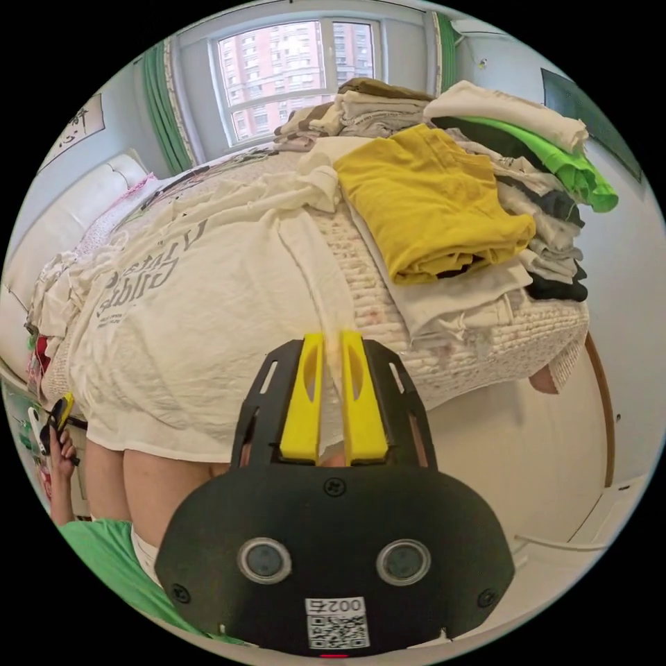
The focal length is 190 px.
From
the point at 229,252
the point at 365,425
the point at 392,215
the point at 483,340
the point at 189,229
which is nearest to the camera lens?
the point at 365,425

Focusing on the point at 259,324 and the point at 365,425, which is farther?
the point at 259,324

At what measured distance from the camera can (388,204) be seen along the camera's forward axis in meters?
0.166

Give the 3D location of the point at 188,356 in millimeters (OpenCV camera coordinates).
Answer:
(-163, 22, 177)

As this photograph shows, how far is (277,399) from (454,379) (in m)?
0.215

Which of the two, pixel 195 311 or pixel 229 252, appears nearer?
pixel 195 311

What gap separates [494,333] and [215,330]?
1.057ft

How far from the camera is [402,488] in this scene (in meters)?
0.043

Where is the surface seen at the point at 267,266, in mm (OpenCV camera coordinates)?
(-84, -87, 220)

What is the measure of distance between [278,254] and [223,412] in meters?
0.198

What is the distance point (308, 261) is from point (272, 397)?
0.587 feet

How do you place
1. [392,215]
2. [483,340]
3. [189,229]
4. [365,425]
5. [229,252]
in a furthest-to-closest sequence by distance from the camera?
[189,229], [229,252], [483,340], [392,215], [365,425]

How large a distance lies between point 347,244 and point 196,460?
36.7 cm

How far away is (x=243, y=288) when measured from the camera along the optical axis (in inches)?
8.22

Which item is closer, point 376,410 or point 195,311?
point 376,410

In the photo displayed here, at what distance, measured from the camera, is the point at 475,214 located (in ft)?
0.529

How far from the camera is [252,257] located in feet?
0.746

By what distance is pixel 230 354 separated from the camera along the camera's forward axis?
182 mm

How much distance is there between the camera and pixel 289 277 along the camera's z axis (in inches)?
8.23

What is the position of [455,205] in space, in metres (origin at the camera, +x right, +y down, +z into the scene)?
(0.144, -0.158, 0.175)

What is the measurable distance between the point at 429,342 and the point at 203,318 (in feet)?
0.818

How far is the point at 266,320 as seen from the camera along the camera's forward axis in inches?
7.51

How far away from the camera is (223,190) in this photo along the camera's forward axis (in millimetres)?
345
